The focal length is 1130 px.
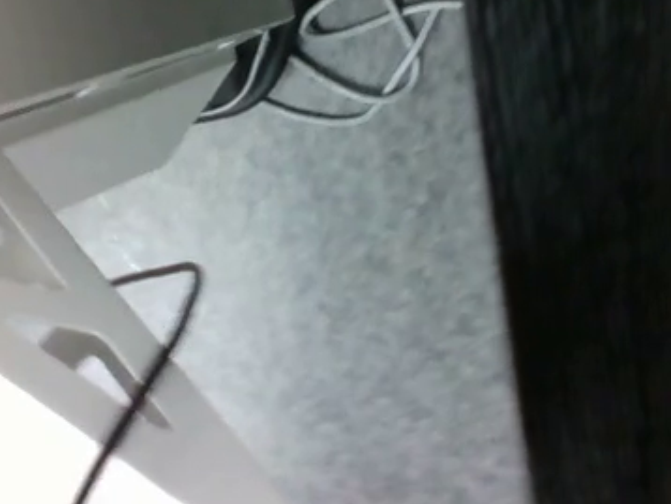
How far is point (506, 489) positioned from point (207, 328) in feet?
1.053

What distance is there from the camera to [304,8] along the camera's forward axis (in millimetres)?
905

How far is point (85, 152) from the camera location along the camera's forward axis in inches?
28.46

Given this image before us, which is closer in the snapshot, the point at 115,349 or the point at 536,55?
the point at 536,55

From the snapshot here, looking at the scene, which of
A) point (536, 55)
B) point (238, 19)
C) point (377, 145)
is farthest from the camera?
point (377, 145)

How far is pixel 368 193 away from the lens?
989 millimetres

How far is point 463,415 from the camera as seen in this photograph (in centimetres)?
105.9

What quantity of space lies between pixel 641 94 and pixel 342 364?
82.9 cm

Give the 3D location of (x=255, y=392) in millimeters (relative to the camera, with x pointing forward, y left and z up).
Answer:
(1086, 76, -135)

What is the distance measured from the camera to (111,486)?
11.45 inches

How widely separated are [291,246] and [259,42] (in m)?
0.201

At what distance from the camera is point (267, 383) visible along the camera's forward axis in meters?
1.081

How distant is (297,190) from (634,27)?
2.522 feet

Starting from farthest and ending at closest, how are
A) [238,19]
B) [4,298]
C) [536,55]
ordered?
[238,19]
[4,298]
[536,55]

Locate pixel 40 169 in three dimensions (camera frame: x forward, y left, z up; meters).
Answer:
(0.683, 0.180, 0.050)

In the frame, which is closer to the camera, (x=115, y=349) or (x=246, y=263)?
(x=115, y=349)

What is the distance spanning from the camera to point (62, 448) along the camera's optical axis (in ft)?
0.965

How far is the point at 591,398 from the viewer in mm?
281

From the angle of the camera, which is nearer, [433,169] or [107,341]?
[107,341]

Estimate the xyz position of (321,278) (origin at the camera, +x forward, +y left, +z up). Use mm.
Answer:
(1029, 13, -24)

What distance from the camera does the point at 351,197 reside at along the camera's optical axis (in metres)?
0.993

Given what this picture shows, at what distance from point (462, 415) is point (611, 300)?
31.75 inches
